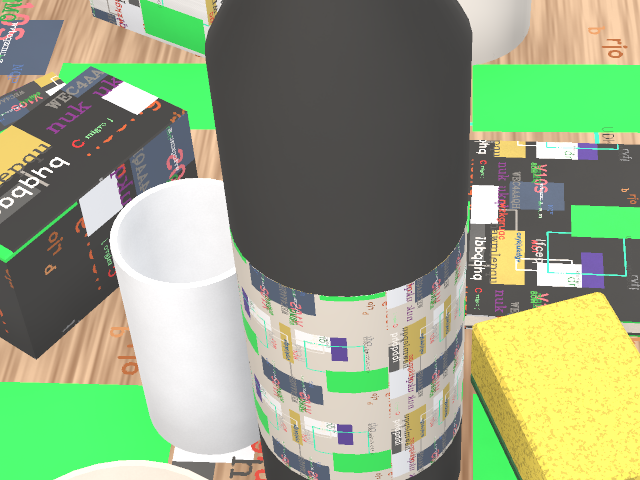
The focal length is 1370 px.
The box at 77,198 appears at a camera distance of 64.1 cm.
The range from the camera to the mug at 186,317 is 55.3 cm.
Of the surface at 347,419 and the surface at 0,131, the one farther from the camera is the surface at 0,131.
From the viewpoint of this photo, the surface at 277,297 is 48.5 cm away.
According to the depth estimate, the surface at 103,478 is 58.3 cm from the camera.
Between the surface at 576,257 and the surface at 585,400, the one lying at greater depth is the surface at 576,257.
